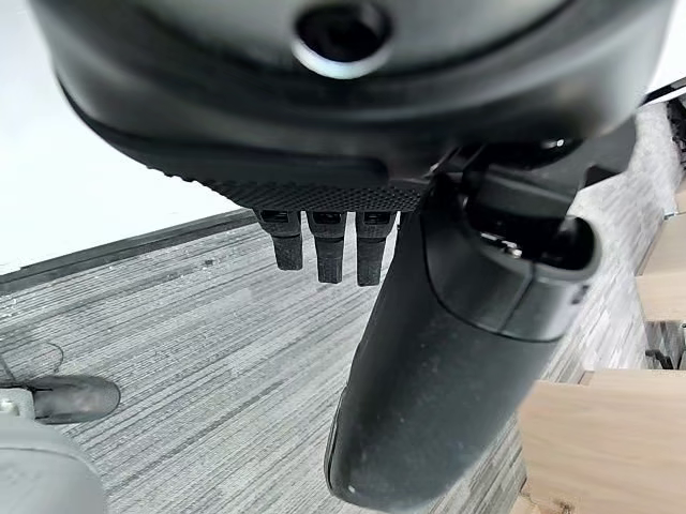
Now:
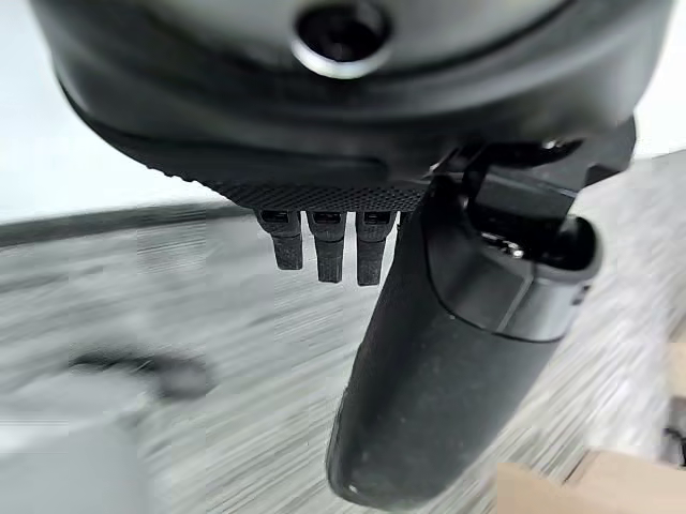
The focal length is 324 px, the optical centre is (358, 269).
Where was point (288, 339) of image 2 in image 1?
[338, 305]
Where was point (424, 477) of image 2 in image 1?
on the gripper
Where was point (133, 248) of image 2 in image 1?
[221, 244]
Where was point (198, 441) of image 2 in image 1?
[287, 389]
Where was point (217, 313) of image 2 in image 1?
[285, 288]
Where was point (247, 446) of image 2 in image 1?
[321, 391]
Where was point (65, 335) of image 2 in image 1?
[186, 313]
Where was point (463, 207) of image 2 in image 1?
on the gripper
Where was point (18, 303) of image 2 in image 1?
[150, 292]
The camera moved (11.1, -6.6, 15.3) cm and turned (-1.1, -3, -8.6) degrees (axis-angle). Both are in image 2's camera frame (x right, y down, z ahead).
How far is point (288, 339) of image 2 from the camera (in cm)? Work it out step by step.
In image 1: (338, 305)
Lens distortion: small
With the camera's turn undone = (338, 305) rotated by (1.1, 3, 8.6) degrees = (350, 297)
Shift in x = 350 - 288 = 62 px
Pixels from centre = 350 - 358 = -8 px
Depth = (focal length · move right - pixels from centre · move ahead) / shift = (324 · 11.1 - (-8) · 15.3) / 62 = (3596.4 - (-122.4)) / 62 = 3718.8 / 62 = 60.0 cm
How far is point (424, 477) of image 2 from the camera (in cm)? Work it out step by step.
In image 1: it moves with the camera, so can't triangulate
Depth by eye ≈ 6.7 cm
